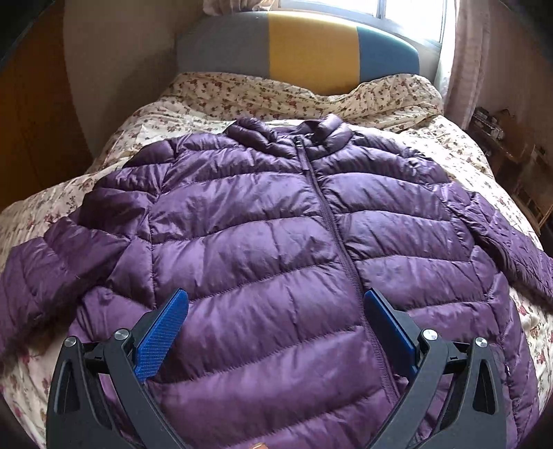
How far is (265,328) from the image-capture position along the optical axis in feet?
0.377

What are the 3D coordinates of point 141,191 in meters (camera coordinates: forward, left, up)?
(0.171, 0.128, 0.037)

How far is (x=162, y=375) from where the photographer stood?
0.289 feet

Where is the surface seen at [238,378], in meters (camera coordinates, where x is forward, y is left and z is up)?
(0.092, 0.020, -0.077)

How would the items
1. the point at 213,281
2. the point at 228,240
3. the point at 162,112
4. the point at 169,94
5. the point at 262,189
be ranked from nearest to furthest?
the point at 213,281, the point at 228,240, the point at 262,189, the point at 162,112, the point at 169,94

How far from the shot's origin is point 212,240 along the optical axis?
15.5 centimetres

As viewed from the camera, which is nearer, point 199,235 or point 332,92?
point 199,235

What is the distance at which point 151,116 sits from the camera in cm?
47.1

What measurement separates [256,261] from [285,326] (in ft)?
0.167

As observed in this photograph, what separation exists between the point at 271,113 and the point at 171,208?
699mm

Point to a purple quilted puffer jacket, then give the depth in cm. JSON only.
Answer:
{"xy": [262, 241], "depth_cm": 16.1}

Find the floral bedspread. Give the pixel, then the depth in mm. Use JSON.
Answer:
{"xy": [311, 100], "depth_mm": 664}

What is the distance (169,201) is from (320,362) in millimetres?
170

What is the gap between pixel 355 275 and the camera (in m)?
0.155

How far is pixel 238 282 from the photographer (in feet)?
0.445

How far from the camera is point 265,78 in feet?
2.178

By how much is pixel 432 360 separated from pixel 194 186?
210 millimetres

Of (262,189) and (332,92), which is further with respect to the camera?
(332,92)

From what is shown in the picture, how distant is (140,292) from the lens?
4.66 inches
